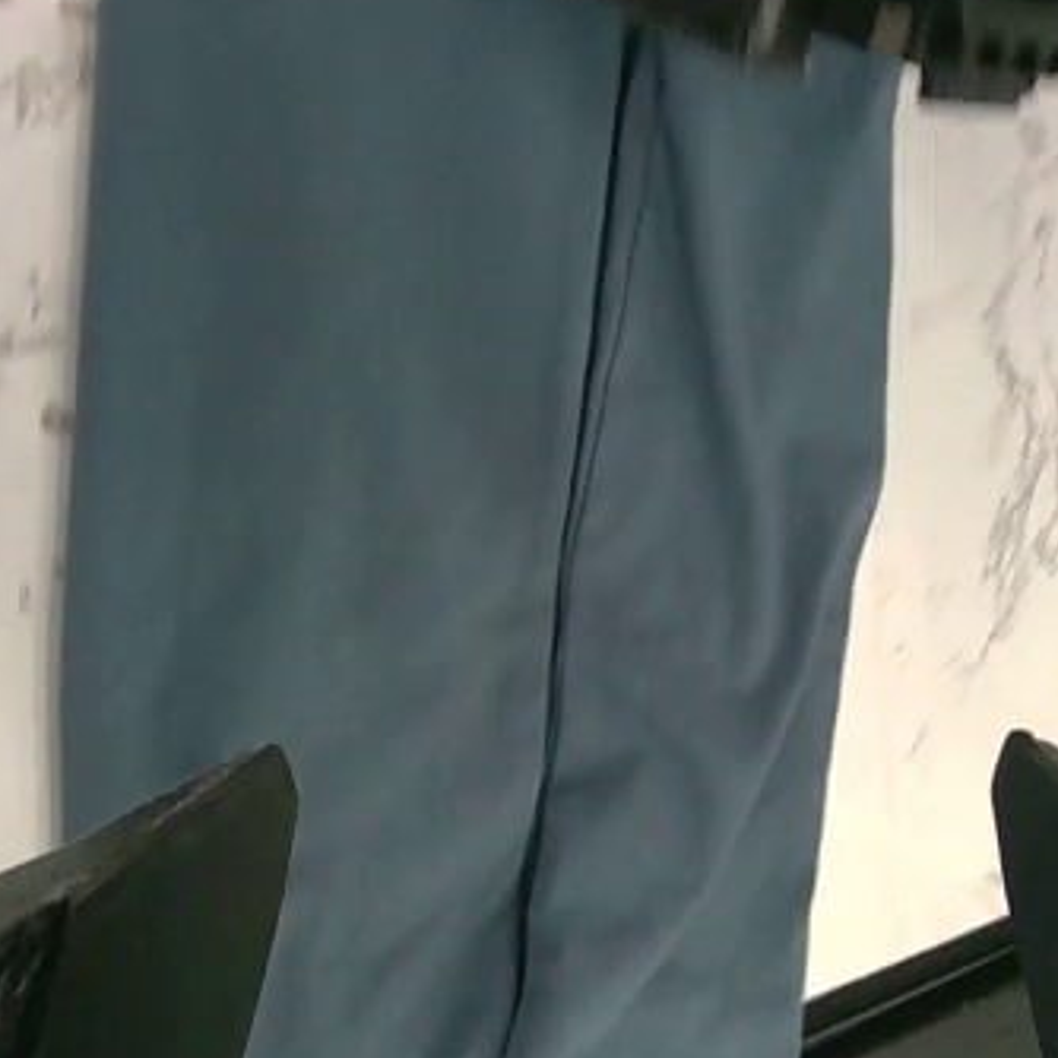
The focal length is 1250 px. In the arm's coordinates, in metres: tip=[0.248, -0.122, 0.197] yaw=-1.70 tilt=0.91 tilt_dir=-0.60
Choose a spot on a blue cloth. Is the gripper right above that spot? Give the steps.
Blue cloth: pixel (483, 375)
Spot straight below the gripper: (269, 632)
Offset right in the picture ≈ 0.057 m
Offset up in the picture ≈ 0.066 m
Picture right, in the arm's axes = (cos(yaw), sin(yaw)) = (cos(-1.70), sin(-1.70)) = (-0.129, -0.992)
Picture up, in the arm's axes = (-sin(yaw), cos(yaw)) = (0.992, -0.129)
Move = offset right * picture right + offset up * picture up = 0.057 * (-0.129, -0.992) + 0.066 * (0.992, -0.129) = (0.058, -0.065) m
Target = tip + move = (0.248, -0.122) + (0.058, -0.065) = (0.306, -0.187) m
Distance to move = sqrt(0.058^2 + (-0.065)^2) = 0.087 m
Lined up (within 0.02 m)? 0.087 >= 0.02, so no
